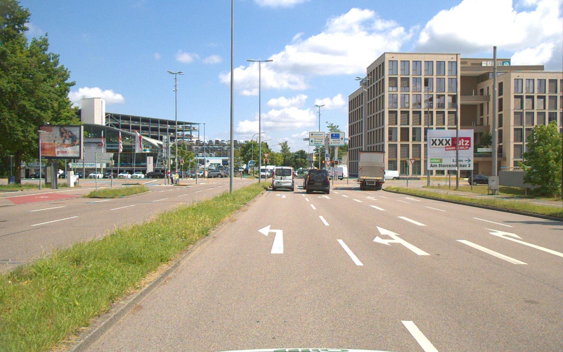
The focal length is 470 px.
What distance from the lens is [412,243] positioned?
10409mm

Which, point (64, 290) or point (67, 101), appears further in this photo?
point (67, 101)

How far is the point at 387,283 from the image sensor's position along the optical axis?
678 centimetres

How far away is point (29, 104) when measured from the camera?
142ft

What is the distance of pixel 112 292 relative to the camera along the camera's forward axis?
5143 mm

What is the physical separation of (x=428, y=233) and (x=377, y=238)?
5.93ft

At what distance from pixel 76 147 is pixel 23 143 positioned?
12.6m

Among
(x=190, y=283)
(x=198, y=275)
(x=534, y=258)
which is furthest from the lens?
(x=534, y=258)

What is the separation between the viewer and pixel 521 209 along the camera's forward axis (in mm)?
19692

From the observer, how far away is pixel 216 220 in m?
12.8

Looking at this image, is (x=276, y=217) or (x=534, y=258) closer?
(x=534, y=258)

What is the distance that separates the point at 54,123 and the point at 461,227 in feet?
147

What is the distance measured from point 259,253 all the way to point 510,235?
22.2 feet

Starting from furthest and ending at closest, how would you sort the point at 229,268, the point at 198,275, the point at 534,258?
1. the point at 534,258
2. the point at 229,268
3. the point at 198,275

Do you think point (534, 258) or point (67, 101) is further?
point (67, 101)

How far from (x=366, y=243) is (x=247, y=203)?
10.6 m

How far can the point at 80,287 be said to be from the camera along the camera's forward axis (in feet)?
16.2

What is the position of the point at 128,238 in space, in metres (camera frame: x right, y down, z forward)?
(-2.75, 1.09, 8.24)

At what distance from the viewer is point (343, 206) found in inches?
855

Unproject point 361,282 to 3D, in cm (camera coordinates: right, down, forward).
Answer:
(109, 150, 681)

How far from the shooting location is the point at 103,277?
18.5 feet

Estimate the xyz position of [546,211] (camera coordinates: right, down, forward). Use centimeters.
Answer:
(993, 141, 1805)

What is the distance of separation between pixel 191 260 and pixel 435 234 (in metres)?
6.69
